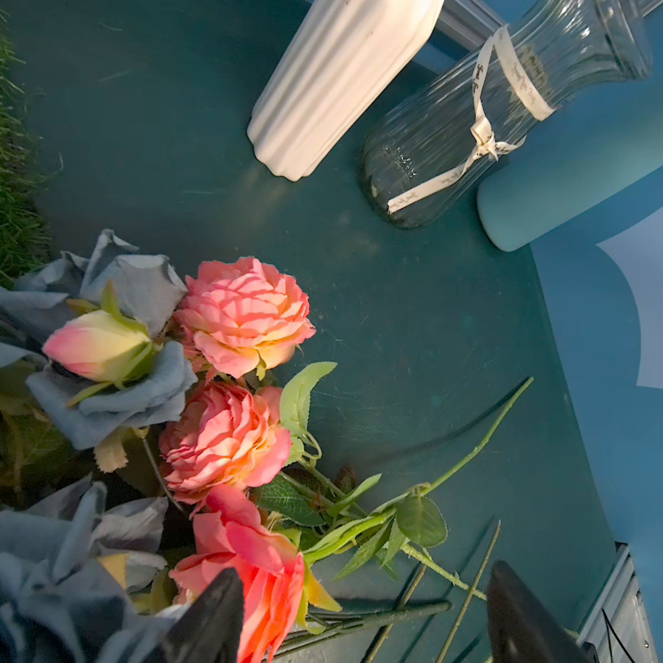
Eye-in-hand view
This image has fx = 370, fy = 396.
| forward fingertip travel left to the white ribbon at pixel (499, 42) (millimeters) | 257 |
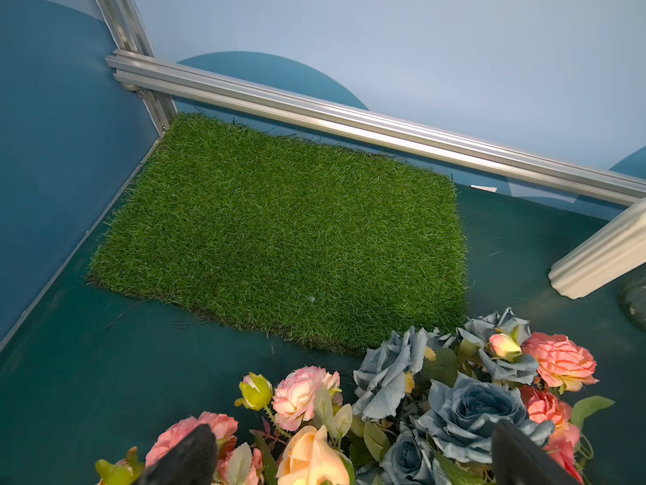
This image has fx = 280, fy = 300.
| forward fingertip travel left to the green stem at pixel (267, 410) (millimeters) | 114 |
